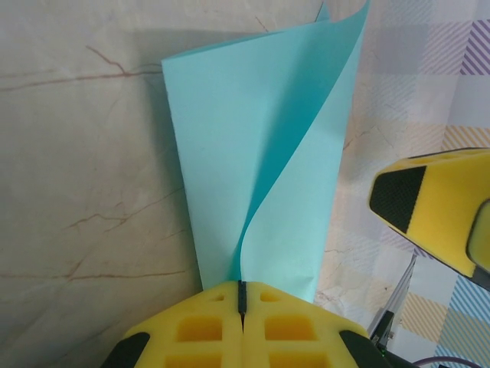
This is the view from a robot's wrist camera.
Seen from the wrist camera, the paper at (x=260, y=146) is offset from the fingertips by five millimetres right.
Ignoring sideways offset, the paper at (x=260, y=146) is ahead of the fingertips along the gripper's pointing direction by sixteen millimetres.
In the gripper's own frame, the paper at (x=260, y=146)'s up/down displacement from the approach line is forty-four millimetres up.
